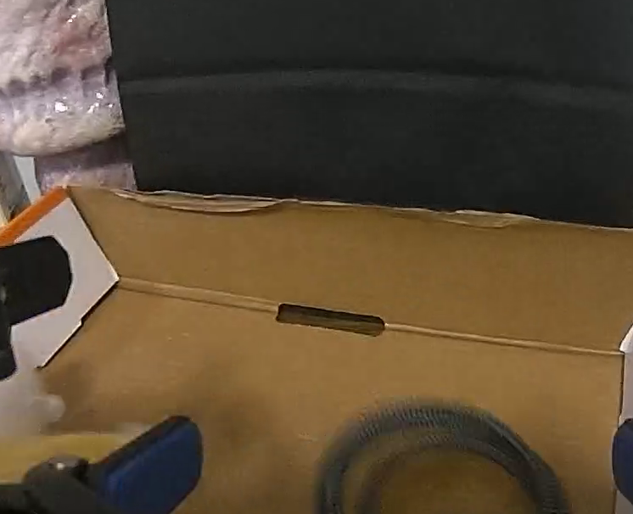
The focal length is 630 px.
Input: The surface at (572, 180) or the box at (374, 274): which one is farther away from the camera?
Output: box at (374, 274)
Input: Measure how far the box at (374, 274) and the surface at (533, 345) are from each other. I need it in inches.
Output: 3.3
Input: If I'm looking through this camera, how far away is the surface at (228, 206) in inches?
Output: 12.2
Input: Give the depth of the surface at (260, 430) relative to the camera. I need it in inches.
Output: 10.8
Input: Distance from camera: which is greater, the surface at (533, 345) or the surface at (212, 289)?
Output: surface at (212, 289)
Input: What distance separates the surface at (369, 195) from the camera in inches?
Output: 11.3
